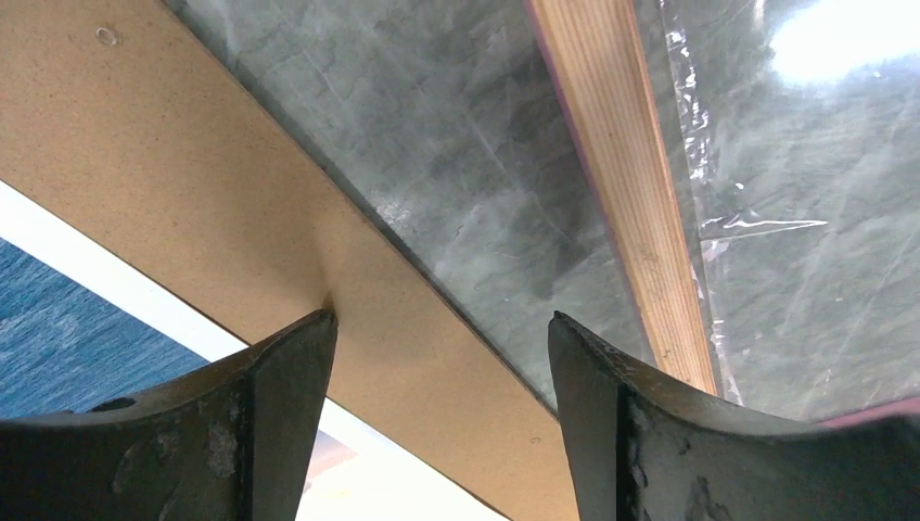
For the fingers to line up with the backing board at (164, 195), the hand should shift 7.2 cm to the left.
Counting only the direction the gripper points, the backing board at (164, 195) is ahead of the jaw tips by 1.0 cm.
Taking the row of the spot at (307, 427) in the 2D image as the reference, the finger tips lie above it.
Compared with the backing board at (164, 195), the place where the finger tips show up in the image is lower.
